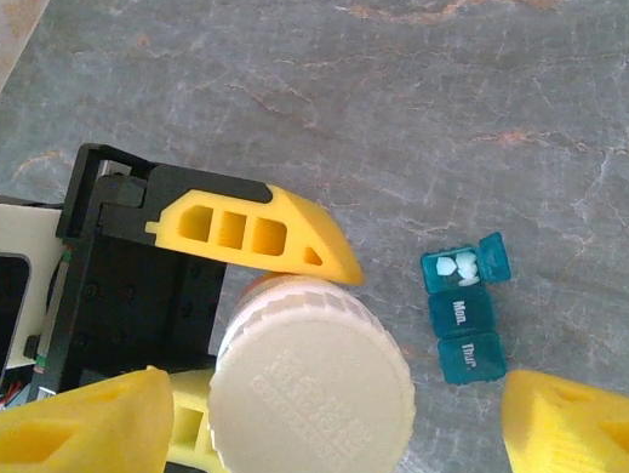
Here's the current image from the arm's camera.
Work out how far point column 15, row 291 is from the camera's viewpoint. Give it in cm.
14.1 cm from the camera.

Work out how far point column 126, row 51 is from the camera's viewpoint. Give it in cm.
49.3 cm from the camera.

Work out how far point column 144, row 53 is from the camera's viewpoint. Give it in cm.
48.1 cm from the camera.

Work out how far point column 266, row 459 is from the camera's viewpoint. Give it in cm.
9.1 cm from the camera.

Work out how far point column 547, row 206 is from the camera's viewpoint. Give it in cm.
30.7 cm from the camera.

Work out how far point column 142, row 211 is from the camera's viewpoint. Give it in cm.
14.7 cm from the camera.

